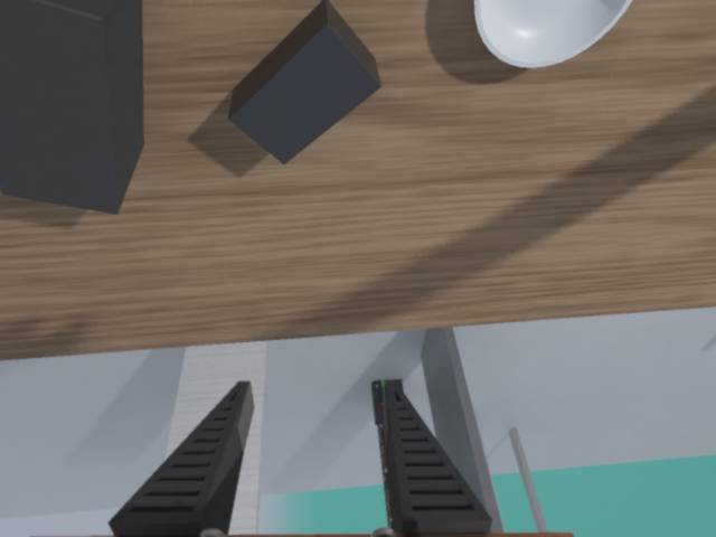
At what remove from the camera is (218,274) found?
432mm

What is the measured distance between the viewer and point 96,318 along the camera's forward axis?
0.472 metres

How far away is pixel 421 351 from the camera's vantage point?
7.342 feet

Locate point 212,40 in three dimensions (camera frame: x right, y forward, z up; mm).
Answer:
(-87, 264, 136)

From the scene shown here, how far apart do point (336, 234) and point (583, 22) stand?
23.7 centimetres

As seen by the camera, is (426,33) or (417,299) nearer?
(426,33)

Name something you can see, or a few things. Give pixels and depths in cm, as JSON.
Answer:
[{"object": "block", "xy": [304, 84], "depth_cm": 25.2}]

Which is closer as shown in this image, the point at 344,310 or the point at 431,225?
the point at 431,225

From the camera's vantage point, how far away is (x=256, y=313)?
489mm

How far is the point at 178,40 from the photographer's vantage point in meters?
0.262

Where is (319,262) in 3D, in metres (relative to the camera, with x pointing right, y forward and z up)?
(-0.038, 0.430, 0.006)

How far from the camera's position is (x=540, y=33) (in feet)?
0.882

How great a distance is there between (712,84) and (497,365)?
2.277 metres

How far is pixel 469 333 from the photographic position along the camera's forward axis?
2136 mm

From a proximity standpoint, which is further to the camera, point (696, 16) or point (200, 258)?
point (200, 258)

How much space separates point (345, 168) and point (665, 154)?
0.859ft

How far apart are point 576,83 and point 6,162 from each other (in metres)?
0.352

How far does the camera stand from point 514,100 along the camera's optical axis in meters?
0.311
